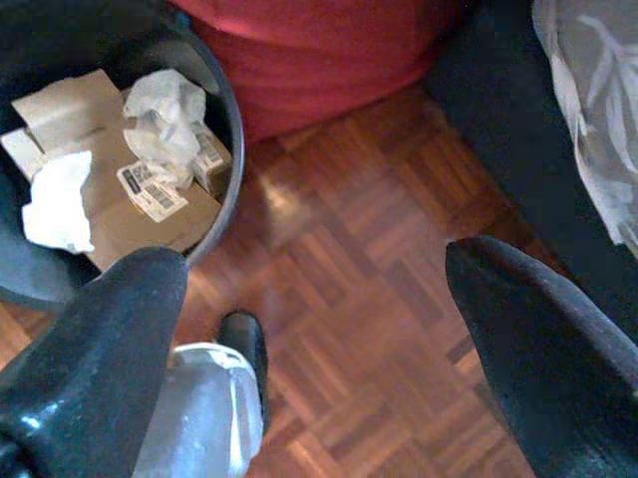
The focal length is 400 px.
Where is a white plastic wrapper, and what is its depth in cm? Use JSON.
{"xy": [56, 223], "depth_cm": 44.5}
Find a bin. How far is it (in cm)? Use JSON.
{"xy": [54, 40], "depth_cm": 40.6}
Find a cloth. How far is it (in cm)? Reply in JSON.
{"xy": [561, 365], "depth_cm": 6.4}
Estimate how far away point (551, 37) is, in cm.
41.3
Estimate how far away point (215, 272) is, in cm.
64.4
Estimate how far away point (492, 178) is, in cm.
66.5
